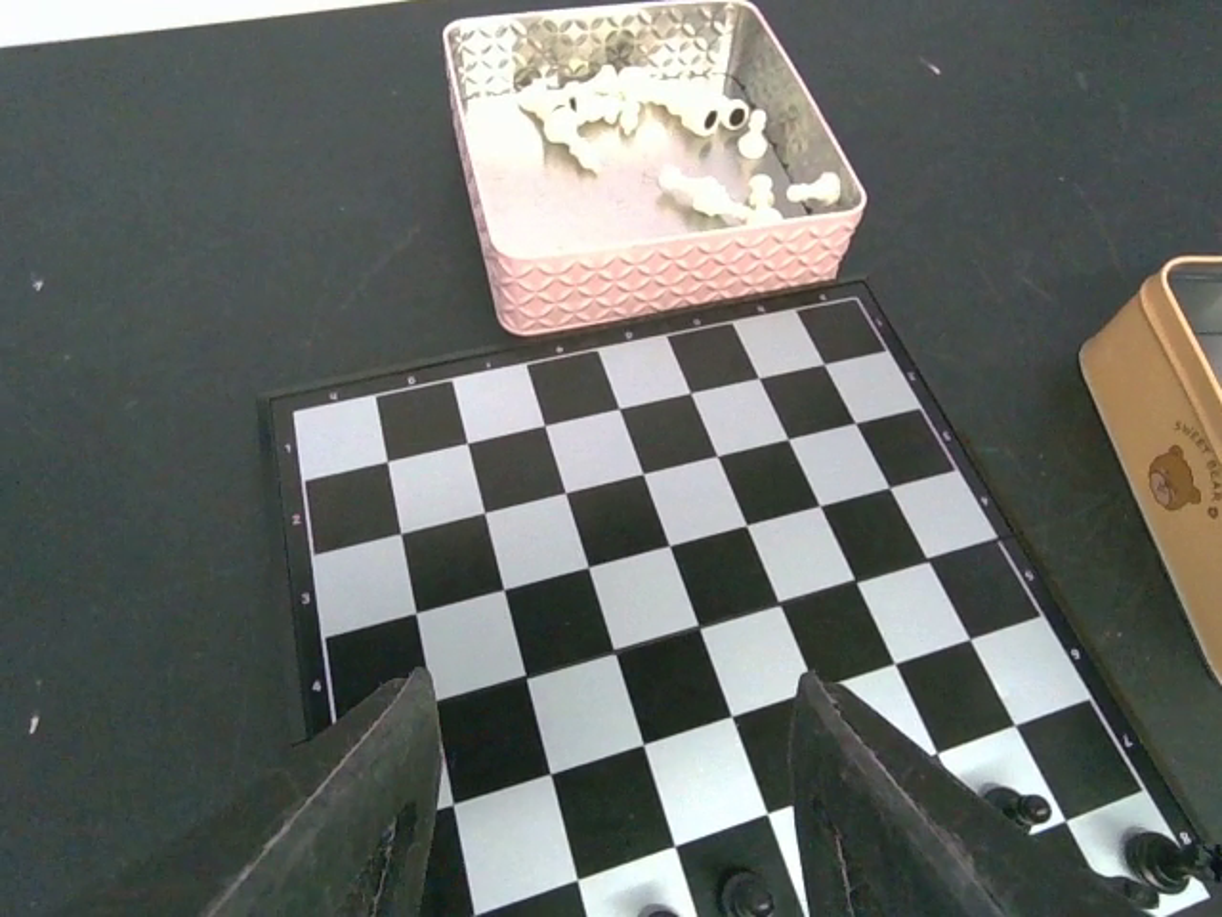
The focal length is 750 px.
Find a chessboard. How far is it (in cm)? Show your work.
Position in the image: (631, 574)
Edge pixels: (301, 669), (1035, 572)
Apparent size = sqrt((1035 - 301)**2 + (669 - 572)**2) = 740 px
Actual size ~ 27.1 cm
Depth = focal length * actual size / apparent size = 750 * 27.1 / 740 = 27.5 cm
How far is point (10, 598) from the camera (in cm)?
27.0
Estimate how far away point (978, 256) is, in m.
0.391
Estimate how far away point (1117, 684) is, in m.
0.282
